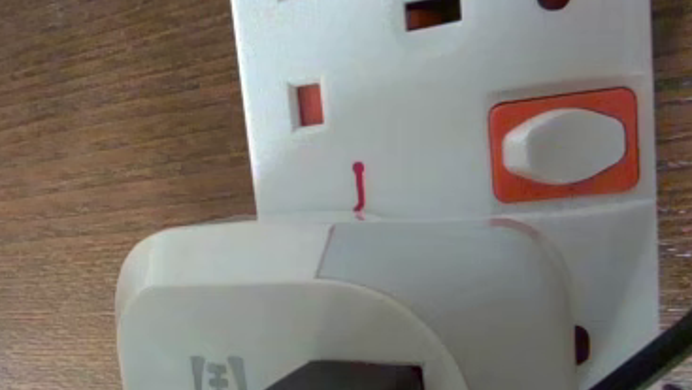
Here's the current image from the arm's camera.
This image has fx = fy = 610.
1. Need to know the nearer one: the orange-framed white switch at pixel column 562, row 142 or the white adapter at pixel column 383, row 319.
Pretty sure it's the white adapter.
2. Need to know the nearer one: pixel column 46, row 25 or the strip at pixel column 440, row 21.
Pretty sure it's the strip at pixel column 440, row 21.
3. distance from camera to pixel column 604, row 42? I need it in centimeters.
That's 9.8 centimeters.
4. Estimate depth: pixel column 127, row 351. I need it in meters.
Roughly 0.087 meters from the viewpoint.
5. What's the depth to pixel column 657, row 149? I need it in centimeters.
Close to 12.0 centimeters.
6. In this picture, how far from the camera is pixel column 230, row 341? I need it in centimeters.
It's 8.0 centimeters away.
